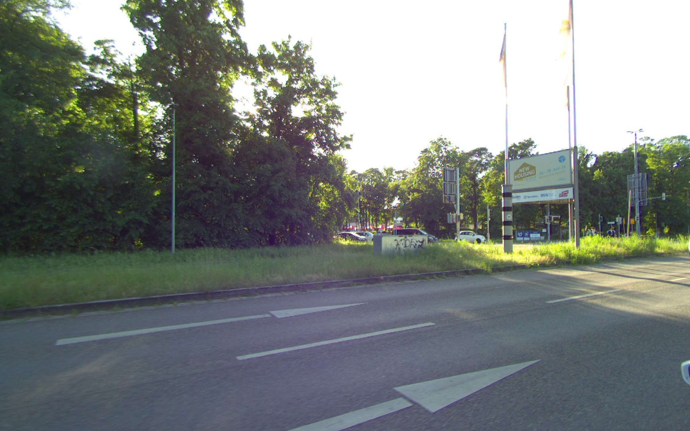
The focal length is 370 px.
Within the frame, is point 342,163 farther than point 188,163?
Yes

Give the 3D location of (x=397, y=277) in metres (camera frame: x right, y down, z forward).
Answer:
(1.37, 1.58, 9.68)

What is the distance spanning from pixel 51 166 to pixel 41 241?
392cm

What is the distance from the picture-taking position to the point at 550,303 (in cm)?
691

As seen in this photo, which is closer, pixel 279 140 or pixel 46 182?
pixel 46 182

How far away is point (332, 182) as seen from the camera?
34463mm

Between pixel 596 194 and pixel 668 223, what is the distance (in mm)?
24033

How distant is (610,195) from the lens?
6624cm

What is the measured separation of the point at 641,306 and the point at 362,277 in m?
5.56

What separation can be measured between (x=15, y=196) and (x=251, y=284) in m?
18.1

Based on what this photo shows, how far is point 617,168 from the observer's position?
220 feet

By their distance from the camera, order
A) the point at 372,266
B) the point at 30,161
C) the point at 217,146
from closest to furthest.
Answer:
the point at 372,266
the point at 30,161
the point at 217,146

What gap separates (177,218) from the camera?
23.1 m

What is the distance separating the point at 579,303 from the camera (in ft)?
22.6

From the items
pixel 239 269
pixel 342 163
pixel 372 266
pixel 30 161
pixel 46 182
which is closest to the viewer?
pixel 239 269

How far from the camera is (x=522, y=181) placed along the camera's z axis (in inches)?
696

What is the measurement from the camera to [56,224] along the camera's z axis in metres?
19.2

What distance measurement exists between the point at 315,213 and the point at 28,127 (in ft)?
61.6

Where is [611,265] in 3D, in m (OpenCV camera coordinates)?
(9.58, 1.72, 13.18)

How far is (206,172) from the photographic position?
25.4 meters

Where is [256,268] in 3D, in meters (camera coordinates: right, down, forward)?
(-2.25, 1.29, 9.30)

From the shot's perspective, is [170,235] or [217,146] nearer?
[170,235]

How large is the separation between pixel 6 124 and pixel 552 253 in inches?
918
